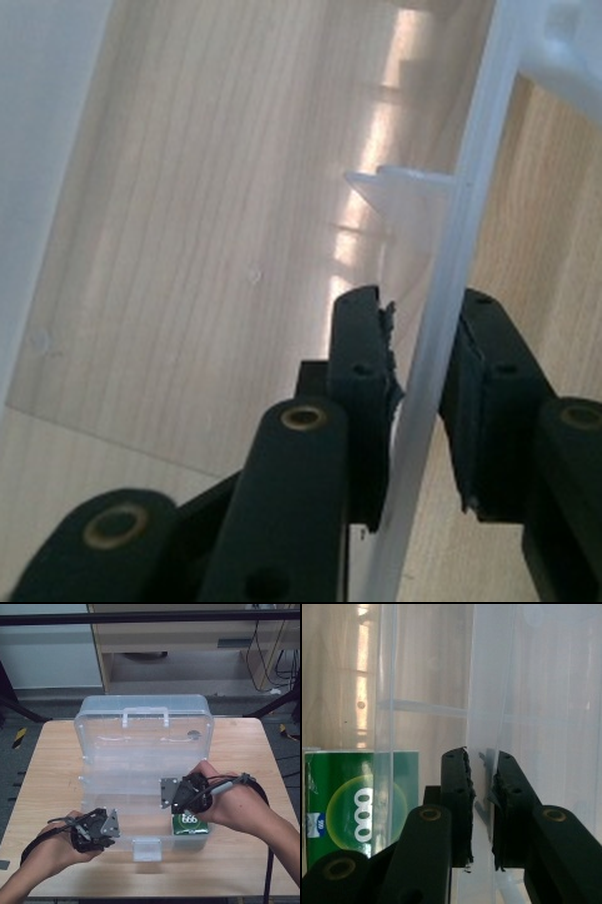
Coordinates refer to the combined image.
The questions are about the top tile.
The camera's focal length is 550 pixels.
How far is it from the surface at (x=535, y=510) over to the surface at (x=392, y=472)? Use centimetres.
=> 2.2 centimetres
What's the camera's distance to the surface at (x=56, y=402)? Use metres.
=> 0.216 metres
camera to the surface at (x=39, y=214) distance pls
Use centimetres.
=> 22.6 centimetres
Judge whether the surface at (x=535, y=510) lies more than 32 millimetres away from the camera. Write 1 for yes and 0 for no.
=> 1
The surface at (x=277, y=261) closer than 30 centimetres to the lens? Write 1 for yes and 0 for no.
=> 1
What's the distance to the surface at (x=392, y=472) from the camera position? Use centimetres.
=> 8.3 centimetres
